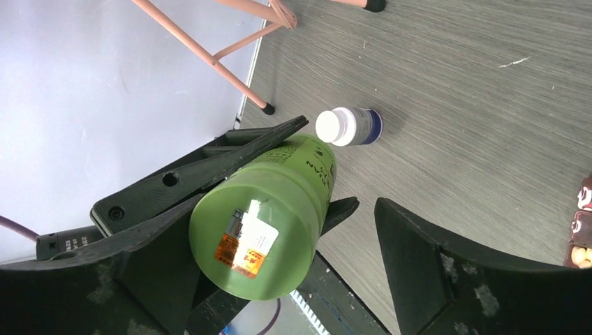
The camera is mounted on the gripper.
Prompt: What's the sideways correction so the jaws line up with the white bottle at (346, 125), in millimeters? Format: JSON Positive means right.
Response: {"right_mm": 62}

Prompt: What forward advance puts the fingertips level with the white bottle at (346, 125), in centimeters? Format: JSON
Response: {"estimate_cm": 19.4}

